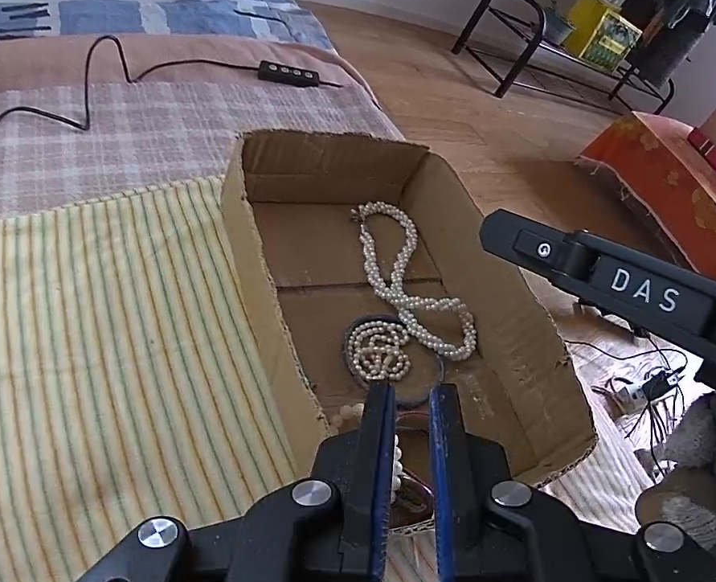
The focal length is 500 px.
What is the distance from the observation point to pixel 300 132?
32.8 centimetres

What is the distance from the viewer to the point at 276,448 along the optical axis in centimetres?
25.5

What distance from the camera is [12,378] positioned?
8.40 inches

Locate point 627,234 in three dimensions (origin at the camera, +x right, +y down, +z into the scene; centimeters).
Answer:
(85.3, -17.7, 140.6)

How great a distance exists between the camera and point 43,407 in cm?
21.3

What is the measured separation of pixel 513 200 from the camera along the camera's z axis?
122.7 centimetres

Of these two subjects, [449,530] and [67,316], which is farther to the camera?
[67,316]

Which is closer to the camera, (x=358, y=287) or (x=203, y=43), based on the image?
(x=358, y=287)

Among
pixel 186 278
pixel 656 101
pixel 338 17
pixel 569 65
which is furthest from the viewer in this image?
pixel 656 101

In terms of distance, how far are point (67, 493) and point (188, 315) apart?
128mm

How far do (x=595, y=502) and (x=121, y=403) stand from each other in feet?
1.04

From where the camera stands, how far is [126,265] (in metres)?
0.28

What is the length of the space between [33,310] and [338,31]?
1.54m

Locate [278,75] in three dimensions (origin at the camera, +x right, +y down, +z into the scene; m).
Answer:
(-0.089, -0.227, 0.487)

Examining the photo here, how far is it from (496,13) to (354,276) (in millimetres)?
1756

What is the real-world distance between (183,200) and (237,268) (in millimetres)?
75

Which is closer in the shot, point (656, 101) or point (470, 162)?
point (470, 162)

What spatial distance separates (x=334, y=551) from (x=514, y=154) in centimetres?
149.4

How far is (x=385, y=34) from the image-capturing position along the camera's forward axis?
164.2cm

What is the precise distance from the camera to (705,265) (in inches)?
49.54

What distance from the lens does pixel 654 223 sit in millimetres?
1402

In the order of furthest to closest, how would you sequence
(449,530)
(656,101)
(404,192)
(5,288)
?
(656,101), (404,192), (5,288), (449,530)

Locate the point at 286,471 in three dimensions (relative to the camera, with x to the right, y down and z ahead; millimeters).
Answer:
(-39, 95, 248)
